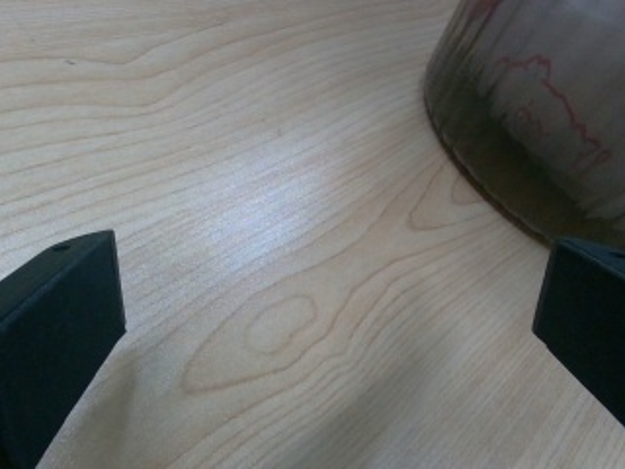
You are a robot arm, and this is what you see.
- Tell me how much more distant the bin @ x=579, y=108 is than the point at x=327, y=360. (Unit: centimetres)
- approx. 2.6 centimetres
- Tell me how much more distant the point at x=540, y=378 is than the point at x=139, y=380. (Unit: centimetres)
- approx. 3.8 centimetres
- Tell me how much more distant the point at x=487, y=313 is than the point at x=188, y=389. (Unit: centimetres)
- approx. 4.4 centimetres
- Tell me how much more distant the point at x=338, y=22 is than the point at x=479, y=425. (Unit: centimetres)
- approx. 11.1 centimetres
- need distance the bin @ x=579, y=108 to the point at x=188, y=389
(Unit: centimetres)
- approx. 15.0 centimetres
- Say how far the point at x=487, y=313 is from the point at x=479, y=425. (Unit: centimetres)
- approx. 3.9 centimetres
